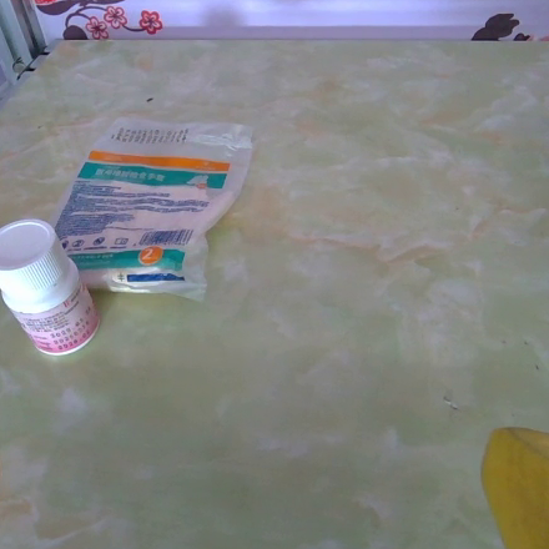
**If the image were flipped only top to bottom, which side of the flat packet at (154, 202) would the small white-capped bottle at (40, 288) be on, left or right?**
left

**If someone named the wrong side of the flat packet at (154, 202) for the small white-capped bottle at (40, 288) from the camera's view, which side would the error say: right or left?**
right

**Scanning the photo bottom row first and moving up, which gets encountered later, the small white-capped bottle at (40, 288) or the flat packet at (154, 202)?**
the flat packet

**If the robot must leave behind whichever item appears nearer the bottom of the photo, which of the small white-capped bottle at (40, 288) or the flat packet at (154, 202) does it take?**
the flat packet

